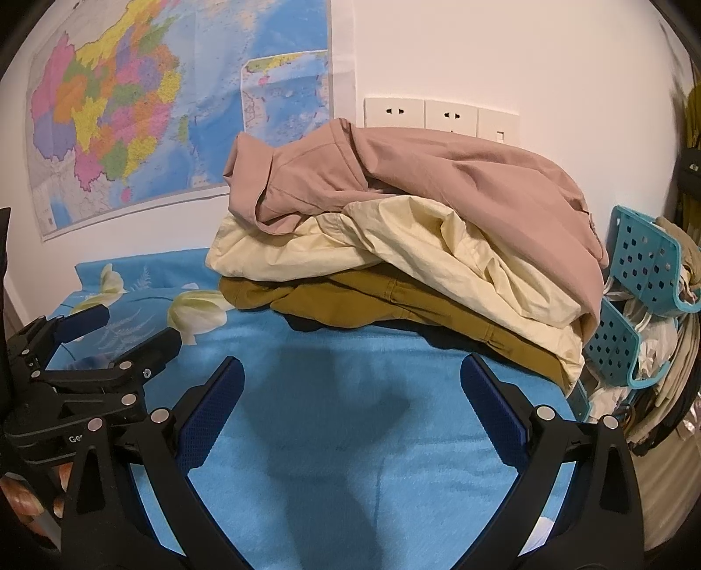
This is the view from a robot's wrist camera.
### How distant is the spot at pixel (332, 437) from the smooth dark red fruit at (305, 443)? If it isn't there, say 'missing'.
missing

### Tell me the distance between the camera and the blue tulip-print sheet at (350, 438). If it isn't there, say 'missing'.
204 millimeters

